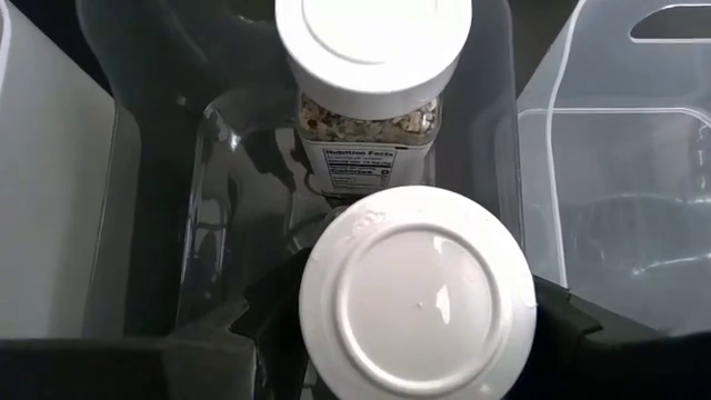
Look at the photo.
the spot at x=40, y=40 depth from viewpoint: 11.7 cm
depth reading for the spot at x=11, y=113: 10.7 cm
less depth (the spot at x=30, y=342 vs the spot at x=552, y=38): The spot at x=30, y=342
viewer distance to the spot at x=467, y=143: 18.5 cm
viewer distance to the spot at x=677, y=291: 17.0 cm
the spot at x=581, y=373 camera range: 6.0 cm
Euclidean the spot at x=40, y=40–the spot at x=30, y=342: 12.9 cm
